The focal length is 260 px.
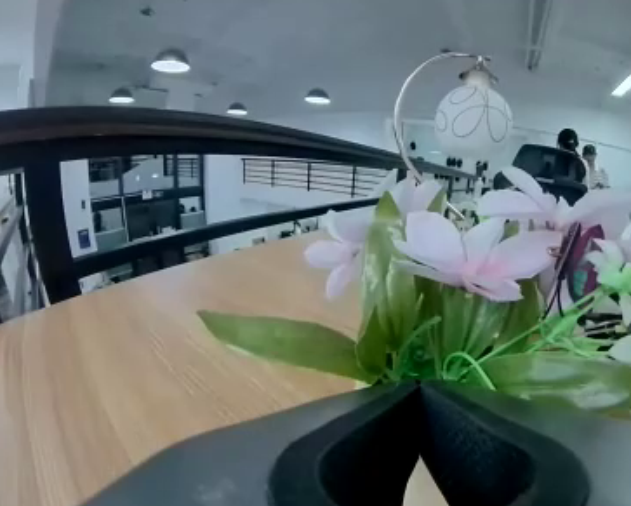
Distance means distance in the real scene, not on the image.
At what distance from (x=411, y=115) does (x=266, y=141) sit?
5.407 meters

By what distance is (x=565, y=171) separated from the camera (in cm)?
85.4

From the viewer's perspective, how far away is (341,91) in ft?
17.746

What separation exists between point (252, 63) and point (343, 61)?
217.8cm

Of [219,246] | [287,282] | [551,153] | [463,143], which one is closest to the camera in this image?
[463,143]

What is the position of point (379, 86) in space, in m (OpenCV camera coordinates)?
(1.124, -3.504, 4.856)

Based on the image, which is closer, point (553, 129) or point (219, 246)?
point (553, 129)

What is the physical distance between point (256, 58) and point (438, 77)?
13.333ft

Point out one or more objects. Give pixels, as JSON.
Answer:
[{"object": "leaves", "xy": [449, 329]}]

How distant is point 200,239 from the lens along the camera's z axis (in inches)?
23.00

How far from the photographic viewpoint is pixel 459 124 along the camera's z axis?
322 millimetres

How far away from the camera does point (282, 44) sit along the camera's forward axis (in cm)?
471.6

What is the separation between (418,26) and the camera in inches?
131.19

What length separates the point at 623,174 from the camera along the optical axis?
256.0 centimetres

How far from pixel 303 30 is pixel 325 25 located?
471mm

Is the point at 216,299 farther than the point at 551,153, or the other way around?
the point at 551,153

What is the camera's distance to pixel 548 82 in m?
3.028

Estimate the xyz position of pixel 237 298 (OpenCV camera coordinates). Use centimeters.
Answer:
(-11.1, 6.2, 38.3)
